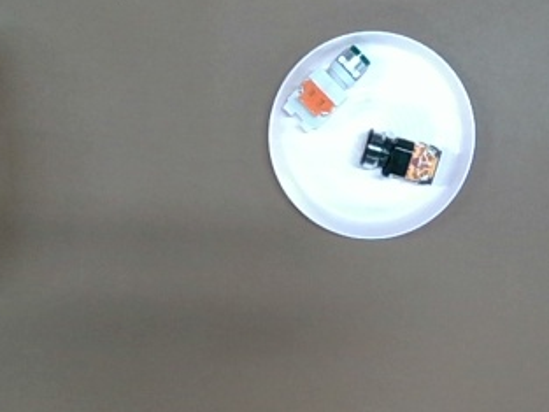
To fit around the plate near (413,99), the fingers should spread 0.19 m.
